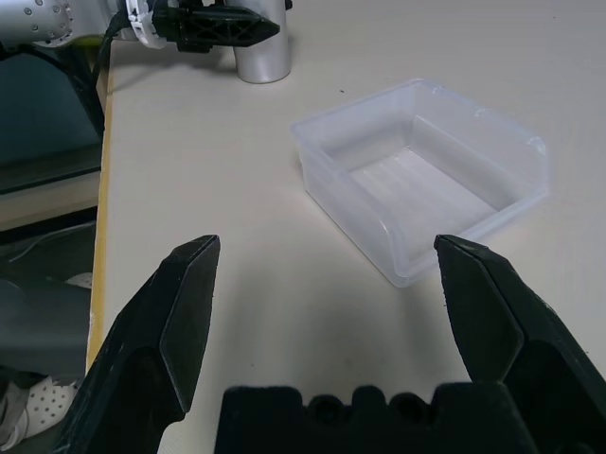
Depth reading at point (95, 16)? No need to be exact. 337 millimetres
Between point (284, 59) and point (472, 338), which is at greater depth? Point (284, 59)
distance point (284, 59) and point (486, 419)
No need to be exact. 364 millimetres
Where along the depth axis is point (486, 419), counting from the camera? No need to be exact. 56 millimetres
